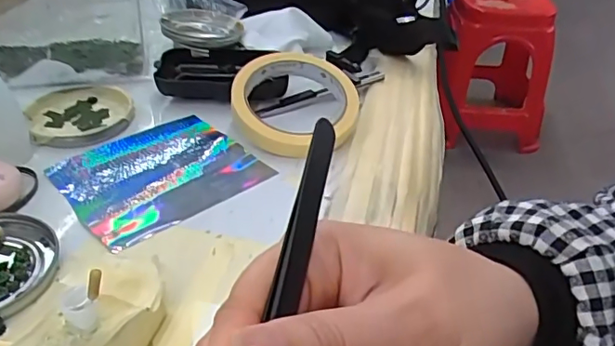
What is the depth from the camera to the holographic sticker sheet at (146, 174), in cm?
36.8
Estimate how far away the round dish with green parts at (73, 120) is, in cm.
42.0
